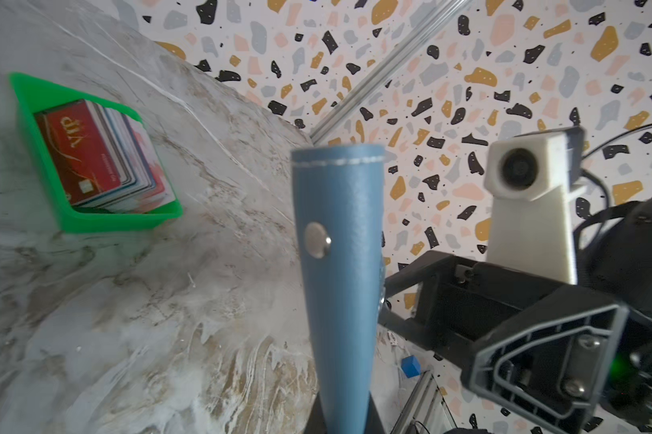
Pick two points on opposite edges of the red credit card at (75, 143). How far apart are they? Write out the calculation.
Physical span ≈ 9.0 cm
Edge pixels: (61, 107), (97, 196)
Span in pixels = √((97 − 61)² + (196 − 107)²) = 96 px
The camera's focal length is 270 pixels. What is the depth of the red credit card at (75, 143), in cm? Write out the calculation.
Distance = focal length × physical span / span in pixels = 270 × 9.0 / 96 = 25.3 cm
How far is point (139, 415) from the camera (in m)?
0.215
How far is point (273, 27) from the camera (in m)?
0.536
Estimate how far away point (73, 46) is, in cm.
31.9
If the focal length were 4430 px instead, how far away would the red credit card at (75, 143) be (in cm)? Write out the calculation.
Distance = focal length × physical span / span in pixels = 4430 × 9.0 / 96 = 415.3 cm
